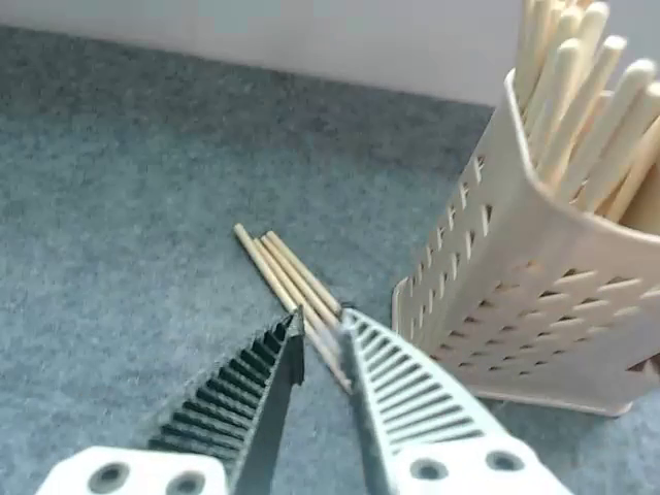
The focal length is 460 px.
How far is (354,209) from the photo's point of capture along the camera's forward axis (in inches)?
12.93

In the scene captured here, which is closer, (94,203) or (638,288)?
(638,288)

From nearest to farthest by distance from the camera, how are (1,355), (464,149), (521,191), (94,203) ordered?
(521,191) < (1,355) < (94,203) < (464,149)

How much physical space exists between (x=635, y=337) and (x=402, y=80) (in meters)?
0.294

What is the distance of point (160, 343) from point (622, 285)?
0.701 ft

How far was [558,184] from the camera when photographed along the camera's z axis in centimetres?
13.7

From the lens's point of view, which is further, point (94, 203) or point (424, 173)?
point (424, 173)

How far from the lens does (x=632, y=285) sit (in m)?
0.162

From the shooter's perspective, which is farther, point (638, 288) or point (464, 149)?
point (464, 149)

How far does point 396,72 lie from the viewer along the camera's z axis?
0.408 metres

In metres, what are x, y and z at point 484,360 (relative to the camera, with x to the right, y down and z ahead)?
(0.076, 0.056, 0.230)

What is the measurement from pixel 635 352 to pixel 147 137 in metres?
0.323

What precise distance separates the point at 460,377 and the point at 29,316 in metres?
0.231

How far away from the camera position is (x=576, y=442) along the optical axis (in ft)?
0.832

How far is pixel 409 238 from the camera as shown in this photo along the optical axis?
1.050 ft

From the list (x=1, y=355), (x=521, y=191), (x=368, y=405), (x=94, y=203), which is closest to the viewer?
(x=368, y=405)

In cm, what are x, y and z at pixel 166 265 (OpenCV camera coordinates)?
(-9.7, 1.1, 27.7)

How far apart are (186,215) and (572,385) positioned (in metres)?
0.246

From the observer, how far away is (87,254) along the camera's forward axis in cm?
27.3

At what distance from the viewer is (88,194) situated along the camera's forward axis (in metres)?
0.299

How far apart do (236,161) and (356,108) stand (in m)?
0.120

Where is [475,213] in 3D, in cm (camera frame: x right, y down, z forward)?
(5.8, -1.3, 18.4)

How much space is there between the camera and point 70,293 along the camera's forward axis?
257mm
